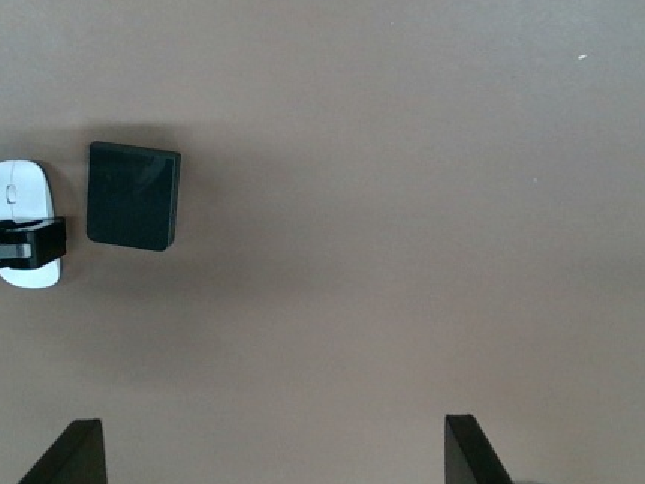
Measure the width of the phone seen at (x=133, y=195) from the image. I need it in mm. Approximately 73mm.
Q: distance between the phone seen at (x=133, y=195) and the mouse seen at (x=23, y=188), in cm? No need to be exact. Approximately 10cm.
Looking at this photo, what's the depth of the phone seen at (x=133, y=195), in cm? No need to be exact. Approximately 47cm.
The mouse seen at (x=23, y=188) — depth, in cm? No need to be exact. Approximately 48cm.
